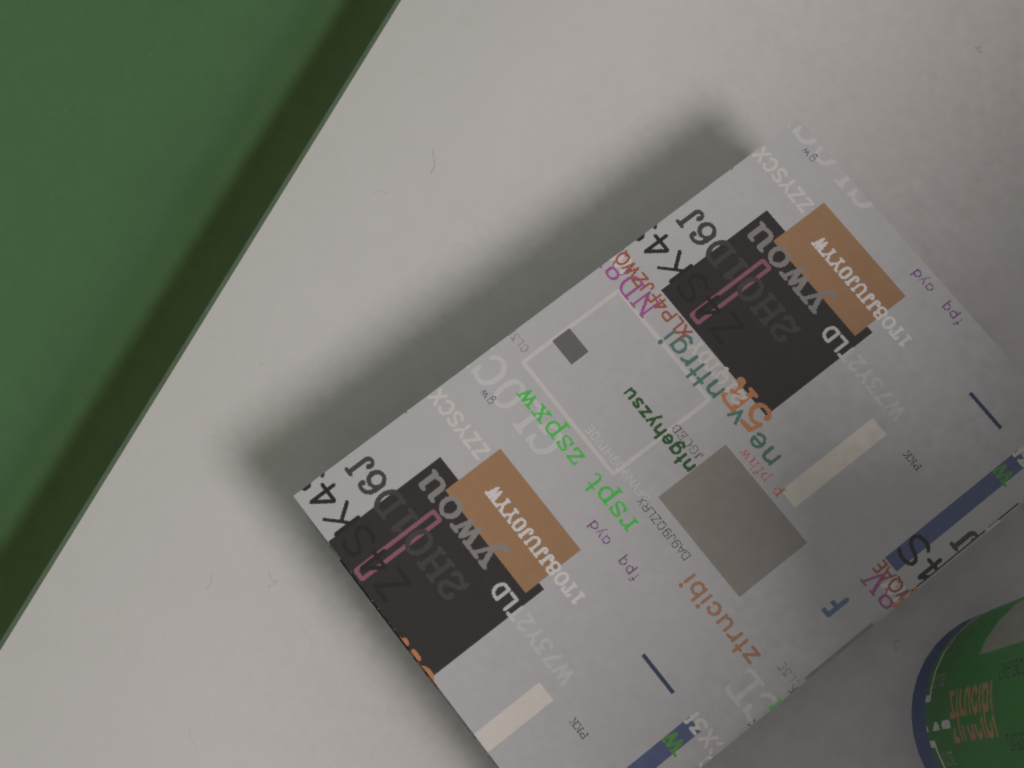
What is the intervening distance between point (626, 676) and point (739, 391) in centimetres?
8.1

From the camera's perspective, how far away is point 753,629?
422 millimetres

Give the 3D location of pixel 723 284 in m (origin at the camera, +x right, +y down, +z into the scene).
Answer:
(0.057, -0.027, 0.444)

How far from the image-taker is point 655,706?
0.416 metres

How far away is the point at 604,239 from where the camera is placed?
19.02 inches

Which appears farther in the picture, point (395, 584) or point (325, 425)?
point (325, 425)

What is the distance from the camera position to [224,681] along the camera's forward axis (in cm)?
45.0

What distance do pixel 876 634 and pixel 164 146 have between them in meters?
0.236

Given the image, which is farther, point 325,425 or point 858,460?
point 325,425

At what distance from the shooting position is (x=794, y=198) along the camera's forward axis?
1.479 feet

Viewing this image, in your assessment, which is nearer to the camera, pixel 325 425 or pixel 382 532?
pixel 382 532

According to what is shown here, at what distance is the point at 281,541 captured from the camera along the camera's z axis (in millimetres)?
460

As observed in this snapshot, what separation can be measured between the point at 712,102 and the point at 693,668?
6.85 inches

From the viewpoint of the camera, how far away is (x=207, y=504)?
0.462 m

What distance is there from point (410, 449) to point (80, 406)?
0.380 ft

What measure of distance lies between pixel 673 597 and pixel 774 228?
104 mm

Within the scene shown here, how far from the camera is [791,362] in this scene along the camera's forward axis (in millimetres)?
439

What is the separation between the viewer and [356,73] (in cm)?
49.5

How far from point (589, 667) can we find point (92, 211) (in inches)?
6.80

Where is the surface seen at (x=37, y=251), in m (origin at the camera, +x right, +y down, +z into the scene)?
(-0.117, -0.033, 0.406)

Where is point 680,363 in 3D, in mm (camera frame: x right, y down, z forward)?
(45, -5, 439)
